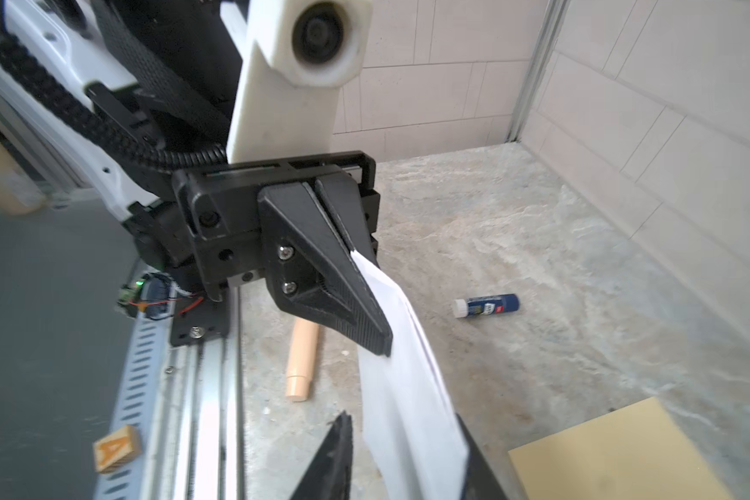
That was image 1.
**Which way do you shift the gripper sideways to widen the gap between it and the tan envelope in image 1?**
left

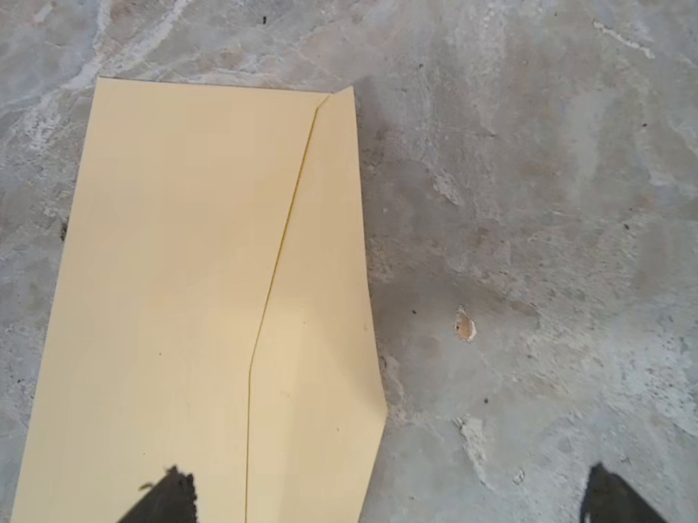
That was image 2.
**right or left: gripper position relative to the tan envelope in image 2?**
right

